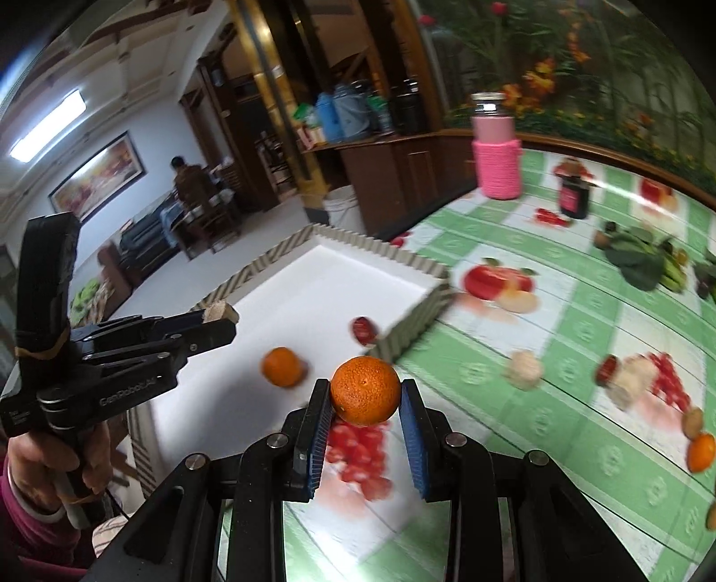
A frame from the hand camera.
So how far away from us is the surface at column 498, row 417 in this picture? I need it in centimeters. Number only.
17.1
So how far away from us is the surface at column 523, row 400 in this picture? I need it in centimeters. Number only.
17.3
So how far away from us is the surface at column 293, row 544 in this picture? I need it in centimeters. Number only.
14.0
So how far away from us is the surface at column 155, row 149 in this picture? I need it in centimeters. Number only.
297.9
So how far away from us is the surface at column 585, row 228 in this picture? I need it in centimeters. Number only.
28.9
So how far away from us is the surface at column 370, row 245 in this picture? I need it in centimeters. Number only.
30.6
Find the distance between the surface at column 374, row 410 and the camera. I need it in centimeters. Number only.
10.6
